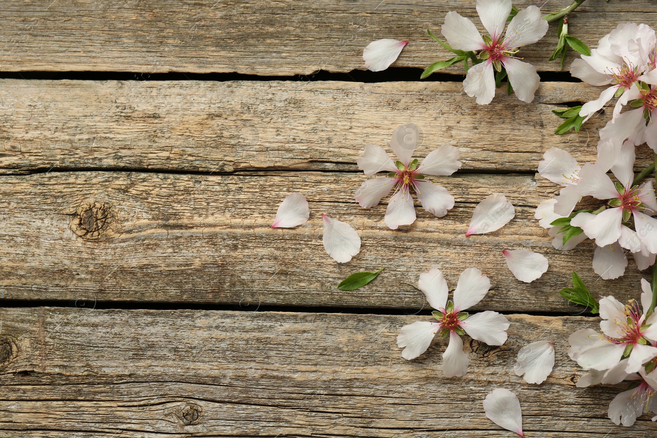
measured depth of the green leaf @ [441, 65] = 21 cm
the petal with pink tip @ [340, 239] distance to camera = 21 cm
dist the green leaf @ [441, 65] to point [206, 8] = 9 cm
estimated depth of point [207, 83] = 22 cm
the almond blossom @ [453, 319] depth from viewpoint = 20 cm
the wood knot @ [93, 221] z distance from camera = 21 cm
